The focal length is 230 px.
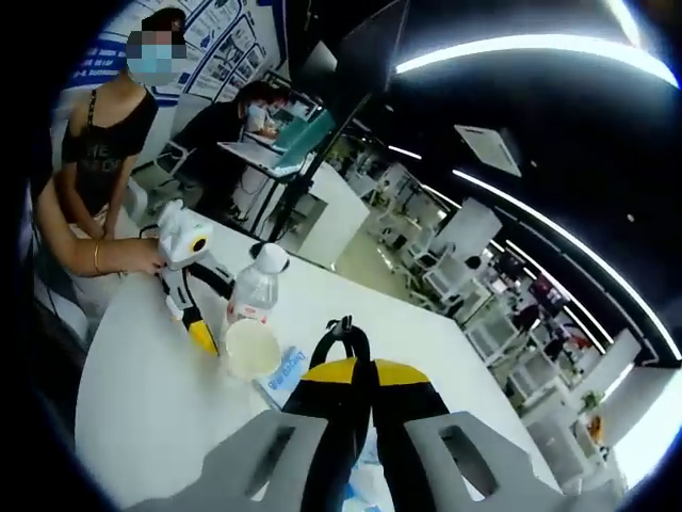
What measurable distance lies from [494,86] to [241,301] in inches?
112.97

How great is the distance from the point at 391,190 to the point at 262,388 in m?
4.810

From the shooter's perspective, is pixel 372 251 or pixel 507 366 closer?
pixel 507 366

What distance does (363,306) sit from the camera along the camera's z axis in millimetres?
635

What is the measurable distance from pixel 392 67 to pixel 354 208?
1609mm

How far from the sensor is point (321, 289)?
1.870ft

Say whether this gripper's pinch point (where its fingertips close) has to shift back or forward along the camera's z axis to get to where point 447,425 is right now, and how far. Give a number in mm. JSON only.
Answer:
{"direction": "back", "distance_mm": 75}

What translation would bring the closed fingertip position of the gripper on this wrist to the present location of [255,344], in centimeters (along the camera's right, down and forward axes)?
(-13.8, 4.5, 10.6)

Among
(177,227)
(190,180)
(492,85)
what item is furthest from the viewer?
(492,85)

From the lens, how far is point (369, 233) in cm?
431.0

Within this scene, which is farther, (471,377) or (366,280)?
(366,280)

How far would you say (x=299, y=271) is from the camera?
574mm

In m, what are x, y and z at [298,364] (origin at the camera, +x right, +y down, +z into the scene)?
(-0.099, 0.164, 0.318)

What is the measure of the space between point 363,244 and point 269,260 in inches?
134.26

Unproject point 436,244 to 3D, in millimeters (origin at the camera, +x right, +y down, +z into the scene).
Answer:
(1098, -218, 3227)

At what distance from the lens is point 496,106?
1912mm

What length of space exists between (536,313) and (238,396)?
2.515 metres

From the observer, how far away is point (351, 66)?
0.623 metres

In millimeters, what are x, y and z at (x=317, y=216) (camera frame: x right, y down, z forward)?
(-411, -397, 2008)

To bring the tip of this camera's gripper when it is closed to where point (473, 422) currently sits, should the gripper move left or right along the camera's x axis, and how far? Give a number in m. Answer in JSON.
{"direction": "right", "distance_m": 0.024}

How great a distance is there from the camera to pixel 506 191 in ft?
11.723

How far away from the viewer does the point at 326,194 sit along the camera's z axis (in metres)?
1.919

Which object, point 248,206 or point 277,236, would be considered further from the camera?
point 248,206

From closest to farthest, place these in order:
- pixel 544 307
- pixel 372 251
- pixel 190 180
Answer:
pixel 190 180 → pixel 544 307 → pixel 372 251

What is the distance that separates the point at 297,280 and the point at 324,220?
5.007 feet

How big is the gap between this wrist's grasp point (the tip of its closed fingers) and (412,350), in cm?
53.0

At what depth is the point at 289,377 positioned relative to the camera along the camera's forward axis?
292 mm
